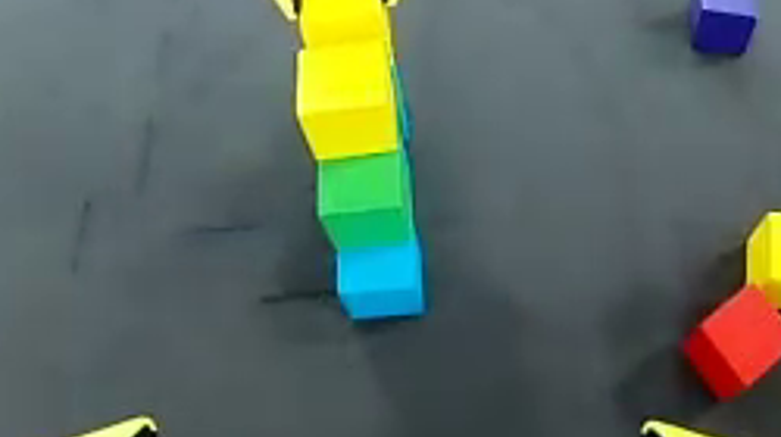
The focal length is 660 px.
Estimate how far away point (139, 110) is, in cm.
34.9
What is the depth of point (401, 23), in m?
0.352
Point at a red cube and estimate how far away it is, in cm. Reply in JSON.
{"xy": [745, 335], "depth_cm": 21.4}
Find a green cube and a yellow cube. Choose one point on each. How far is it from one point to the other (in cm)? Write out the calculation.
Green cube: pixel (360, 191), depth ≈ 23.1 cm
Yellow cube: pixel (348, 113), depth ≈ 21.8 cm
Offset across the image ≈ 2.6 cm
Depth offset = 23.1 − 21.8 = 1.3 cm
Straight-line distance = √(offset across the image² + depth offset²) = √(2.6² + 1.3²) = 2.9 cm
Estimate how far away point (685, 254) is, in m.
0.265
